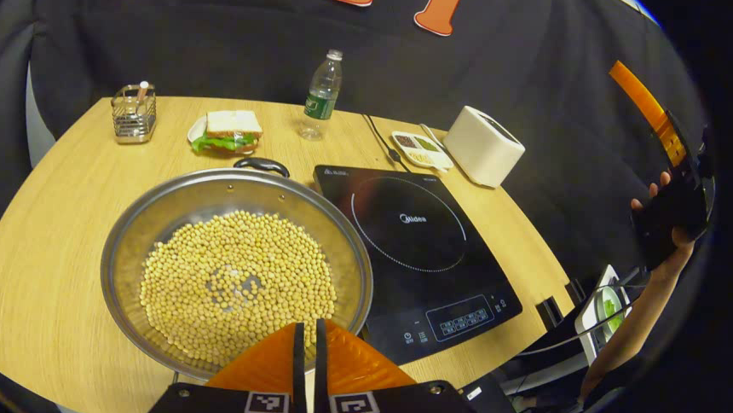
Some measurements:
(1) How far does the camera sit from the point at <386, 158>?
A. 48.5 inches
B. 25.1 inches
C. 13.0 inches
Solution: B. 25.1 inches
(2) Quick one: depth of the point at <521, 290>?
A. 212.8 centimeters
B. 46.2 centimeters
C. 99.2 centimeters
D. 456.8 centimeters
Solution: B. 46.2 centimeters
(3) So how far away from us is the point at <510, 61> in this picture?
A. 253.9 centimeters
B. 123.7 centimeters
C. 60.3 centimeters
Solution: C. 60.3 centimeters
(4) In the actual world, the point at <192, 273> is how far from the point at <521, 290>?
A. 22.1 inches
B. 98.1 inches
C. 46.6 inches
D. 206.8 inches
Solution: A. 22.1 inches
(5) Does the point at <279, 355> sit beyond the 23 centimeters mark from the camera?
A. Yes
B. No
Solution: B. No
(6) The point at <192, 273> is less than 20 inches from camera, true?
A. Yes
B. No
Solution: A. Yes
